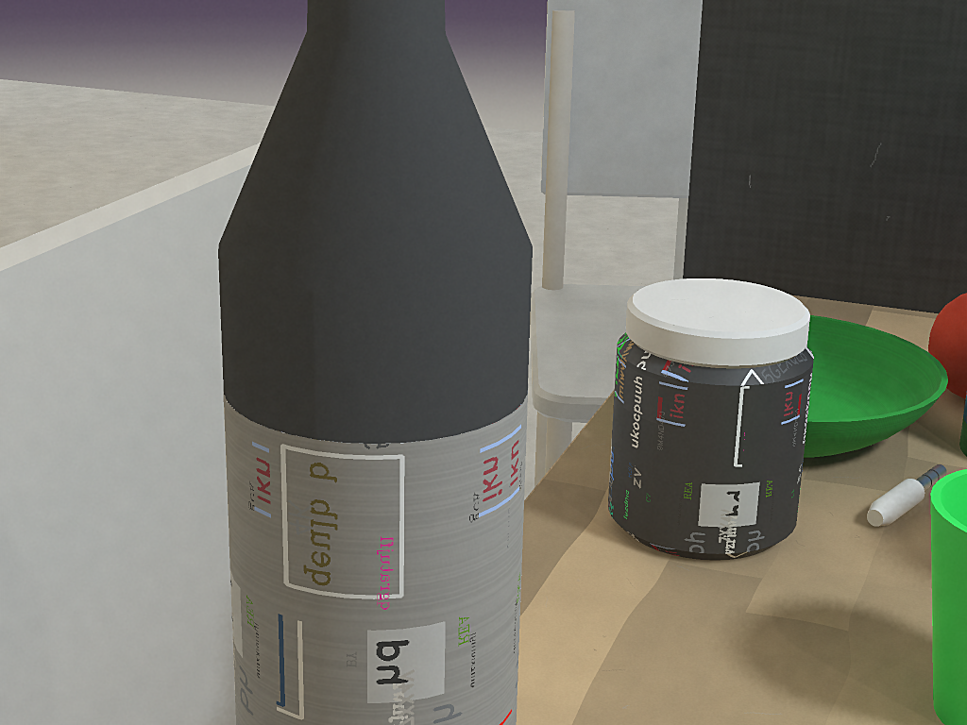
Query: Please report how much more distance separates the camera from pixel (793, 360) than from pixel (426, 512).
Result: ~24.6 centimetres
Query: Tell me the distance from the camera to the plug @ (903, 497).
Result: ~65.6 centimetres
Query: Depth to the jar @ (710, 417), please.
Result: ~59.2 centimetres
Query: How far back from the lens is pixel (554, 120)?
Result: ~193.4 centimetres
